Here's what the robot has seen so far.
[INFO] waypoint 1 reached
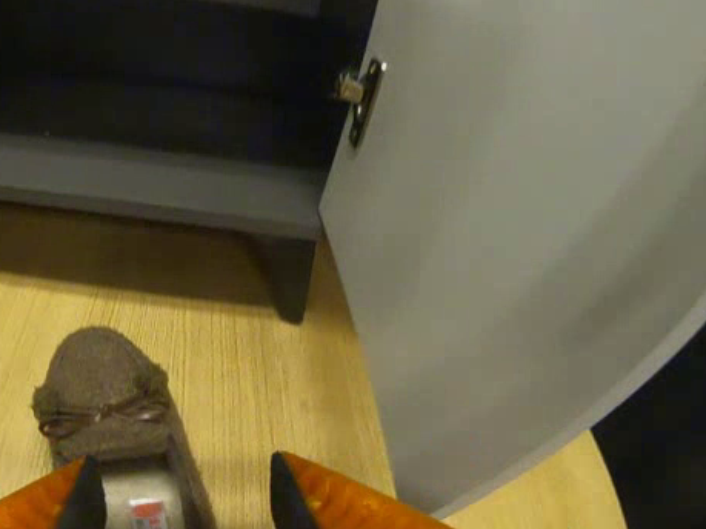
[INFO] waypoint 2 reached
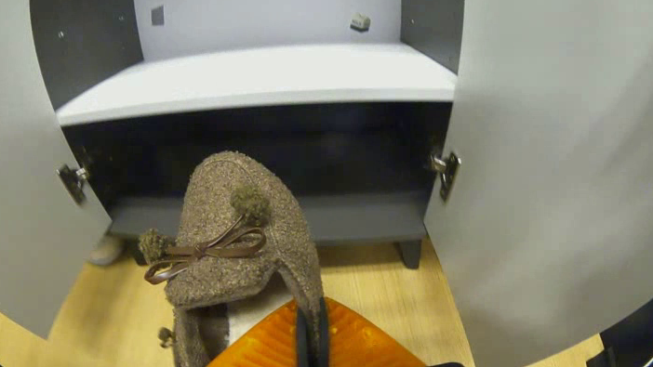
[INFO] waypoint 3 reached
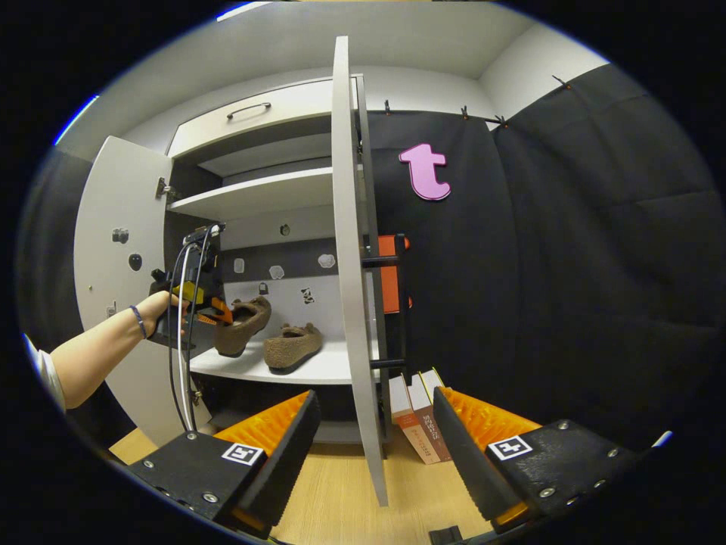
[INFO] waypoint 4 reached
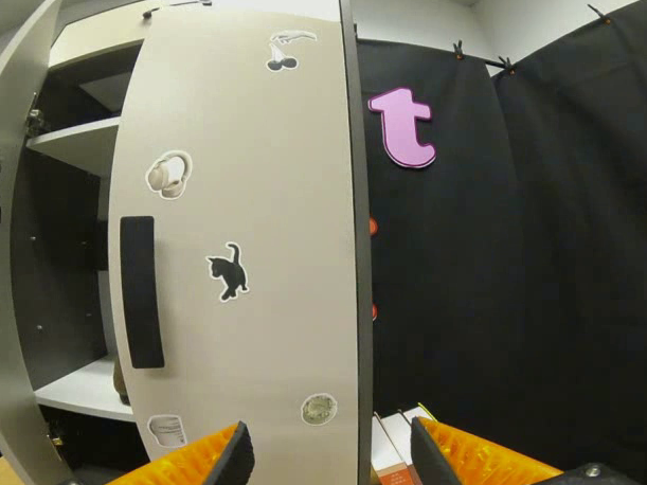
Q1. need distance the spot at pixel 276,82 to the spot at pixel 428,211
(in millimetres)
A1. 662

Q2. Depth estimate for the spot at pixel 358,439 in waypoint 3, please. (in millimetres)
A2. 449

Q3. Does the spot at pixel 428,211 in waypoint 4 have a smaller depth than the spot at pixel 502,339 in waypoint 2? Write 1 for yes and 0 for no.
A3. 0

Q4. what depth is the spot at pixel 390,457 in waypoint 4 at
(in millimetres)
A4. 368

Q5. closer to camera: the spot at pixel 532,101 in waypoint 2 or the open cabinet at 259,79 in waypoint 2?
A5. spot at pixel 532,101 in waypoint 2

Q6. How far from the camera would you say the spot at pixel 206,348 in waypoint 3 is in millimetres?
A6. 597

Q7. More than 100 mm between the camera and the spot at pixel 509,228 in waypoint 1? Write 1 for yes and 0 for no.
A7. 1

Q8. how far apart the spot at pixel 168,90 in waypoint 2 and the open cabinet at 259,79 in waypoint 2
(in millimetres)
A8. 109

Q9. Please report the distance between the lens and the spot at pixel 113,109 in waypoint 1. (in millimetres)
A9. 426

